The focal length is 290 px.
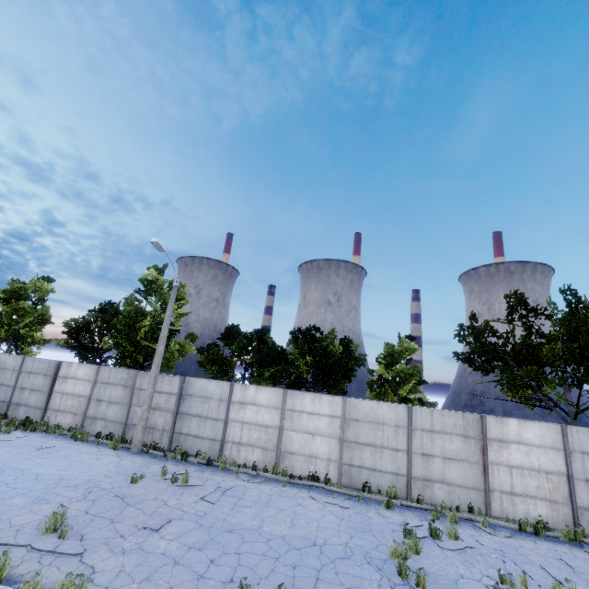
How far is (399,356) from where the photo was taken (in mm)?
18406

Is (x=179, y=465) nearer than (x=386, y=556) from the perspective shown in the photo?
No

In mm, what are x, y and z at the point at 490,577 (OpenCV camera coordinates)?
(4965, 7151, 7441)

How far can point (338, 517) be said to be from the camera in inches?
388

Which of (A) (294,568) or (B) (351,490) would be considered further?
(B) (351,490)

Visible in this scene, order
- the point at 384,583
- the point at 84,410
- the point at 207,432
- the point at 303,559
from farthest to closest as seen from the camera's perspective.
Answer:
the point at 84,410, the point at 207,432, the point at 303,559, the point at 384,583

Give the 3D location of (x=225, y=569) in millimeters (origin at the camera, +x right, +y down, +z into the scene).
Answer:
(-1550, 6129, 6570)

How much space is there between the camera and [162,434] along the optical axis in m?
15.4

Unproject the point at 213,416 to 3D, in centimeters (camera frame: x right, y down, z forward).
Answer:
(-419, 627, 1515)

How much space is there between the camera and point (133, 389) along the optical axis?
16562mm

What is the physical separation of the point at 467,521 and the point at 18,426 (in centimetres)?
2158

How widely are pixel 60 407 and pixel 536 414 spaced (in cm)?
8820

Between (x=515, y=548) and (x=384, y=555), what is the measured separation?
15.5ft

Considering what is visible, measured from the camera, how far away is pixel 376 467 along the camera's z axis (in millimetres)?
12820

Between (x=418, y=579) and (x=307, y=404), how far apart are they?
26.2 ft

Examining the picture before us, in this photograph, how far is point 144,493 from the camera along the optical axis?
32.2 ft

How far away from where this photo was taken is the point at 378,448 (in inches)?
511

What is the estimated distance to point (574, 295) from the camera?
15.4 metres

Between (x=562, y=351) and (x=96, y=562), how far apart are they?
19.6 meters

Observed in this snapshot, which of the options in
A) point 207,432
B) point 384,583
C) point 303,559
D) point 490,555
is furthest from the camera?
point 207,432

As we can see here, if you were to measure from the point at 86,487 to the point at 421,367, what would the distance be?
17.1m

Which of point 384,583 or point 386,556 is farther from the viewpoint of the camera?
point 386,556

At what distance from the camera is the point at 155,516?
8.48m
